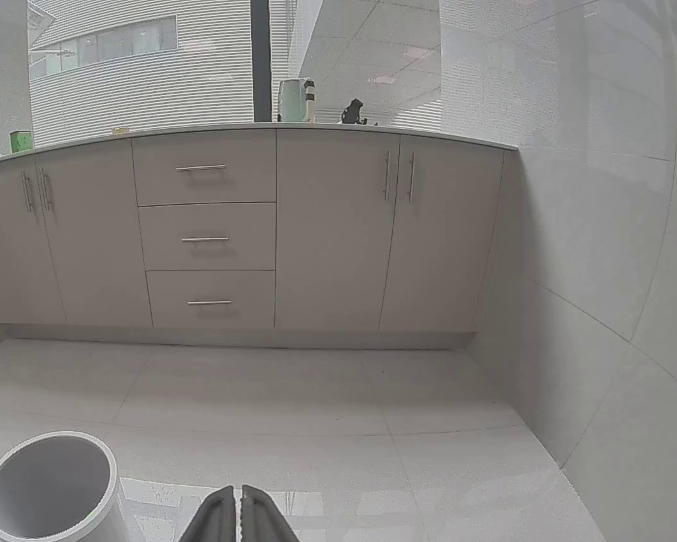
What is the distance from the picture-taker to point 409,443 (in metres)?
0.855

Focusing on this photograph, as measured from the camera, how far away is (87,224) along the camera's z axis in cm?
89.2

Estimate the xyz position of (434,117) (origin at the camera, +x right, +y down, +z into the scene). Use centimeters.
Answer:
(49.6, -74.7, 162.2)

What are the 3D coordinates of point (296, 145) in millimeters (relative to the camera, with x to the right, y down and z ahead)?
(-111, -374, 967)

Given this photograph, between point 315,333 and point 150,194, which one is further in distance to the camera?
point 315,333

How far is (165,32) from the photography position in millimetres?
1224

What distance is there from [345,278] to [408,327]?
31.3 centimetres

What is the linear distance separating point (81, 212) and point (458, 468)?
137.6 cm

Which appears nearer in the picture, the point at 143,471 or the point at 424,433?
the point at 143,471

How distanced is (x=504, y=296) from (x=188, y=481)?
113.9cm

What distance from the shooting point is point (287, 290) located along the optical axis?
110.2 centimetres

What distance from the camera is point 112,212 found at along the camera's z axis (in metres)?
0.904

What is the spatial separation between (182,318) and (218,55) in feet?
3.895

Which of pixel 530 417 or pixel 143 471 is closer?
pixel 143 471

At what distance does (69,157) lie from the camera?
0.816m

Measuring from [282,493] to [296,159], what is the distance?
0.896m

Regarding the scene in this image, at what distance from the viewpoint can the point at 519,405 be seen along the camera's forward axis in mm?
1028

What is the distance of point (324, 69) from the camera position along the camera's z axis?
145.3 centimetres

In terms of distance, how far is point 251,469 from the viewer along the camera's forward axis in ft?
2.234

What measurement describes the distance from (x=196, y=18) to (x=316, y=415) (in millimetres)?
1700

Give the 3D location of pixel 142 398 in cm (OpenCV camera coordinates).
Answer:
(-58.4, 39.0, 83.6)
